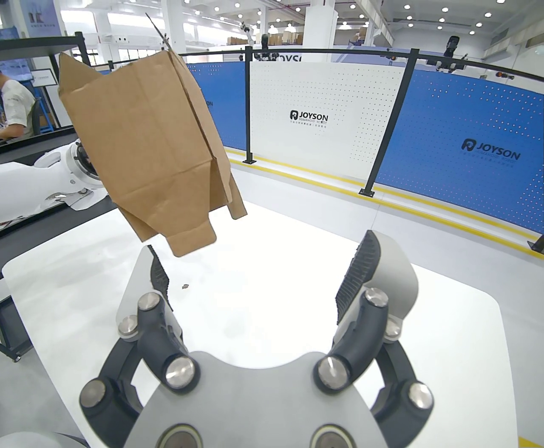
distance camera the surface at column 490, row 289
Seen from the camera, the surface at column 490, row 289 lies at a depth of 121cm.
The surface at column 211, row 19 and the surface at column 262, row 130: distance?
Going straight from the surface at column 211, row 19 to the surface at column 262, row 130 covers 532cm.
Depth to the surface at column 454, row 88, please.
Judging by eye, the surface at column 454, row 88 is 129cm from the camera.
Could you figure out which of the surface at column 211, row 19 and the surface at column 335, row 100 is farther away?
Depth comparison of the surface at column 211, row 19 and the surface at column 335, row 100: the farther is the surface at column 211, row 19.
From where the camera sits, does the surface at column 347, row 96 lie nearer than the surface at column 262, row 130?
yes
